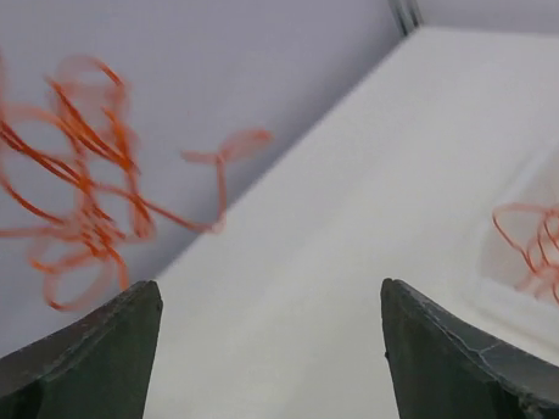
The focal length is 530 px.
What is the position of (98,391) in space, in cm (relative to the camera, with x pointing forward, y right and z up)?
(9.6, -3.4, -3.4)

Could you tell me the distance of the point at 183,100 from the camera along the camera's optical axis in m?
0.722

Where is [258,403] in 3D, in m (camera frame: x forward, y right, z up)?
(0.514, -0.021, -0.193)

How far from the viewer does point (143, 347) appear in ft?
0.417

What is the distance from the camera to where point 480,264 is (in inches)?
17.41

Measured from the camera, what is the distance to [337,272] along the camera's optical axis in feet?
1.919

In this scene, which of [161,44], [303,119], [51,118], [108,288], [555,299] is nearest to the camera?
[555,299]

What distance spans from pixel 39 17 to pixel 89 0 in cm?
6.1

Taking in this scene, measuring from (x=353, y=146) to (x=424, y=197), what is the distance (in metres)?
0.159

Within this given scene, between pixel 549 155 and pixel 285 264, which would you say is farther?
pixel 285 264

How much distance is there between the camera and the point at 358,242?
0.600m

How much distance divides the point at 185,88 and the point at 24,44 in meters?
0.204

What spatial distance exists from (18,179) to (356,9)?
558 millimetres

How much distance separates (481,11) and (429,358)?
2.602ft

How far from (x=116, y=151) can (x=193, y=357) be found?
0.286 meters

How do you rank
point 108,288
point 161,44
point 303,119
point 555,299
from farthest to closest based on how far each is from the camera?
point 303,119 > point 108,288 > point 161,44 > point 555,299

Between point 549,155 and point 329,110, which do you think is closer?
point 549,155

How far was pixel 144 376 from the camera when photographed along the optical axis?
12.8cm

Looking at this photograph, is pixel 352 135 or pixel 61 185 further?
pixel 352 135

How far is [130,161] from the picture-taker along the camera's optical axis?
2.315ft

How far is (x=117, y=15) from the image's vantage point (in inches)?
25.18

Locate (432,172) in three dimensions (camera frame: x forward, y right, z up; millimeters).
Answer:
(622, 180, 43)

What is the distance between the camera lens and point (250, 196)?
76.1 centimetres
